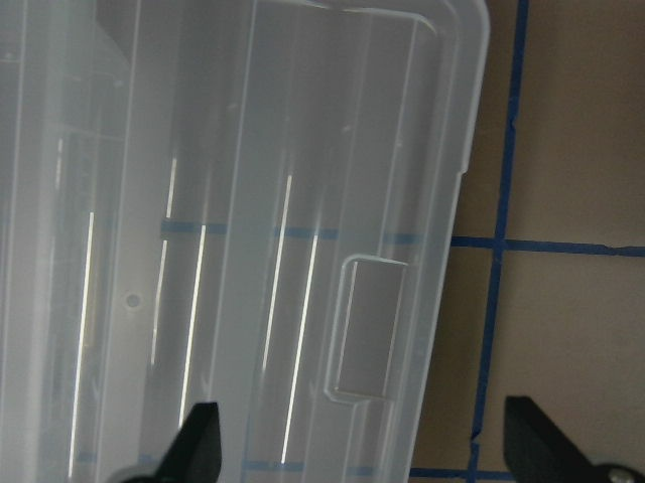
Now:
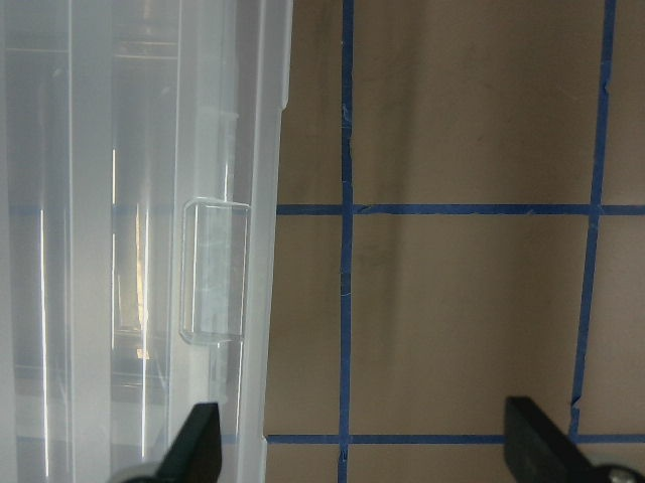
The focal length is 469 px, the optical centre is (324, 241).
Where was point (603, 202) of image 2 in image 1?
[506, 237]
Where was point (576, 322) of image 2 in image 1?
[478, 355]
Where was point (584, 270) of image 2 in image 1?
[486, 303]
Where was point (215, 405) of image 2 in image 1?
on the gripper
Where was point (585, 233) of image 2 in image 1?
[488, 267]
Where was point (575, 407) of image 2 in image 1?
[475, 442]
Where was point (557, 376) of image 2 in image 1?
[458, 410]
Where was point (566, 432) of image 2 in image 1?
[466, 467]
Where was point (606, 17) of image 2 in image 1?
[515, 53]
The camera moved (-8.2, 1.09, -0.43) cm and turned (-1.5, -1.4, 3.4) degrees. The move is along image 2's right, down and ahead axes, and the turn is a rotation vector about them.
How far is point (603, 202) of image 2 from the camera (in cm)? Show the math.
In image 1: (506, 237)
Lens distortion: small
Without the rotation = (506, 237) rotated by (1.5, 1.4, -3.4) degrees = (519, 213)
Disparity in x = 519 - 603 = -84 px
Pixels from centre = 519 - 324 = 195 px
Depth = (focal length * move right - pixels from centre * move ahead) / disparity = (469 * (-8.2) - 195 * (-0.43)) / (-84) = (-3845.8 - (-83.85)) / (-84) = -3761.95 / (-84) = 44.8 cm
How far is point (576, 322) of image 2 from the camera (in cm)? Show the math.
In image 1: (478, 355)
Lens distortion: small
Without the rotation = (478, 355) rotated by (1.5, 1.4, -3.4) degrees = (496, 333)
Disparity in x = 496 - 576 = -80 px
Pixels from centre = 496 - 324 = 172 px
Depth = (focal length * move right - pixels from centre * move ahead) / disparity = (469 * (-8.2) - 172 * (-0.43)) / (-80) = (-3845.8 - (-73.96)) / (-80) = -3771.84 / (-80) = 47.1 cm
